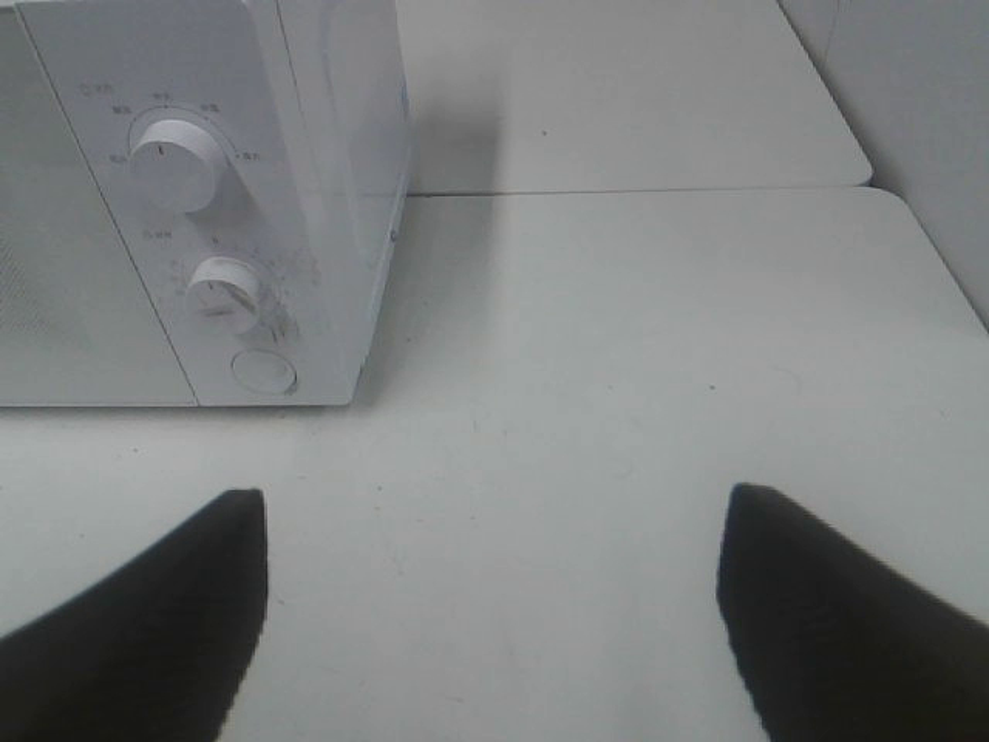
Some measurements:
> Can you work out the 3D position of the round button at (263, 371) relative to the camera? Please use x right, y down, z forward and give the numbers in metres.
(-0.130, 0.017, 0.435)
